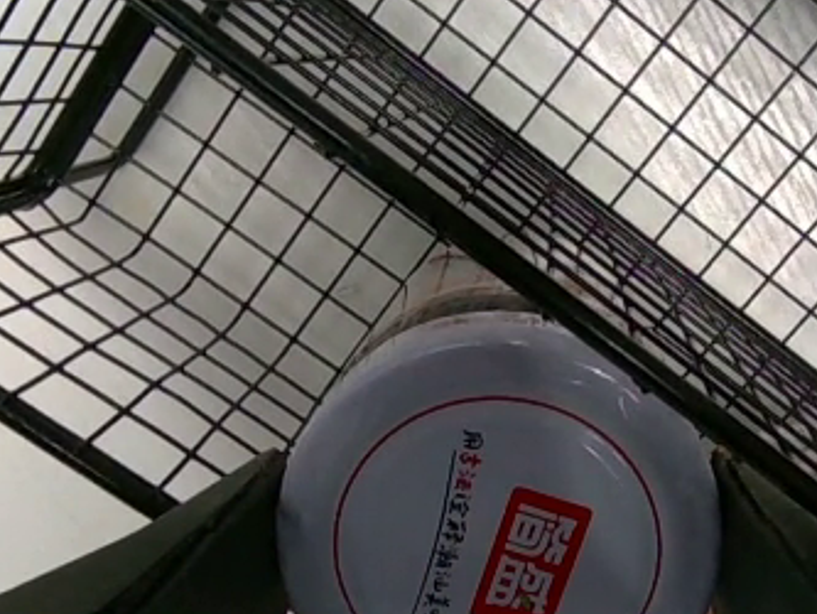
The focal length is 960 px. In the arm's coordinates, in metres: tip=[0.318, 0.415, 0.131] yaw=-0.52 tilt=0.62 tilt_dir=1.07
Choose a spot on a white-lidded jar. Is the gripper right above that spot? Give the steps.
White-lidded jar: at (499, 514)
Going straight down, the gripper lands at: (504, 477)
Error right in the image ≈ 0.000 m
Error up in the image ≈ 0.006 m (measured parallel to the ground, though from here the point appears below the landing spot)
Image right, in the arm's axes = (cos(yaw), sin(yaw)) = (cos(-0.52), sin(-0.52)) = (0.868, -0.497)
Image up, in the arm's axes = (-sin(yaw), cos(yaw)) = (0.497, 0.868)
Move = error right × image right + error up × image up = 0.000 × (0.868, -0.497) + 0.006 × (0.497, 0.868) = (0.003, 0.005) m
Goal = tip + move = (0.318, 0.415) + (0.003, 0.005) = (0.321, 0.420) m
Distance to move = √(0.003² + 0.005²) = 0.006 m
Lined up (within 0.02 m)? 0.006 < 0.02, so yes
